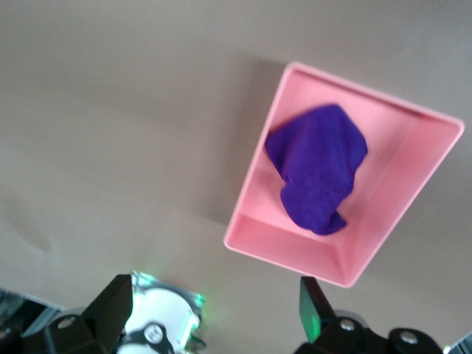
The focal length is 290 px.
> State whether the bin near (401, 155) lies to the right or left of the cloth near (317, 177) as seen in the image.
right
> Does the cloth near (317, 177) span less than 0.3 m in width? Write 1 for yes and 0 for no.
1
